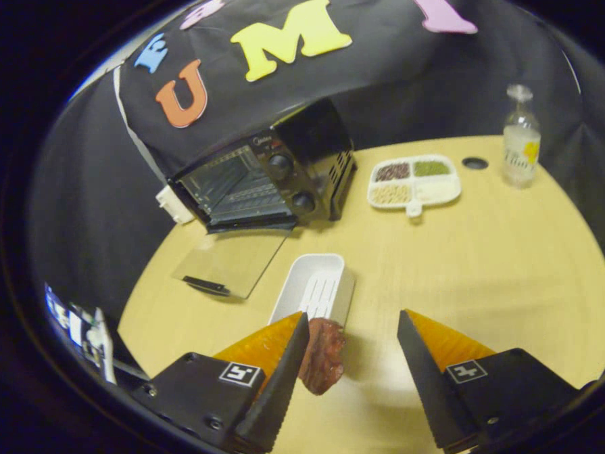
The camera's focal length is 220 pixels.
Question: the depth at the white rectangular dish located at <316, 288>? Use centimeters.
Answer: That's 26.1 cm.

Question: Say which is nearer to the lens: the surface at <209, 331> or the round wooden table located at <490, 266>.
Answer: The round wooden table located at <490, 266> is nearer the lens.

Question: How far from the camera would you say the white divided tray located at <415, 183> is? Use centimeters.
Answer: 32.4 cm, roughly.

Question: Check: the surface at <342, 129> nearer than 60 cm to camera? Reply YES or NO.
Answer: YES.

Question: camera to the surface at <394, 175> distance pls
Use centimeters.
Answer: Its depth is about 36.7 cm.

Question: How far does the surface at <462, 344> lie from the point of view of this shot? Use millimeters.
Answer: I'd say 71 mm.

